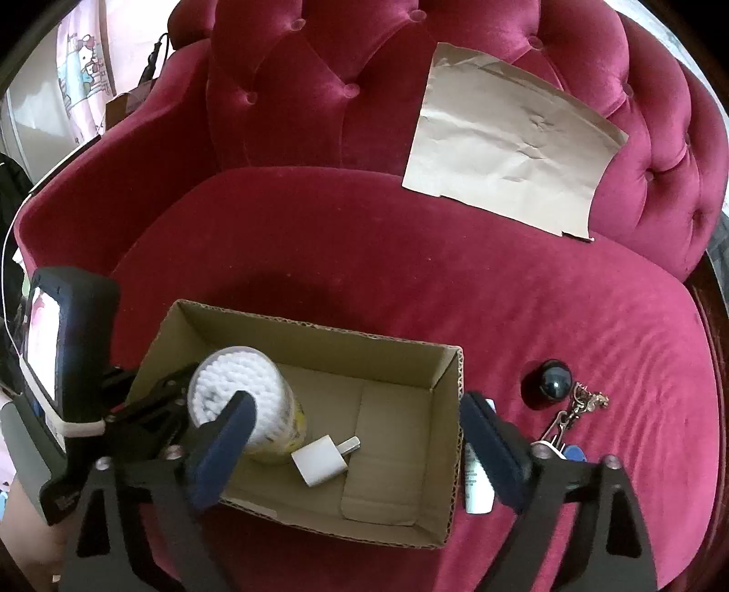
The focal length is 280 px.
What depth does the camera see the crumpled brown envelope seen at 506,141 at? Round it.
30 cm
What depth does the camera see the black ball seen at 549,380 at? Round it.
18 cm
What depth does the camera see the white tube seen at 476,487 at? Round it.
16 cm
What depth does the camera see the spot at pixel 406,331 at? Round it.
24 cm
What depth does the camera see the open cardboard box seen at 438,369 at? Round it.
18 cm
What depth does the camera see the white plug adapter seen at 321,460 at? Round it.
16 cm
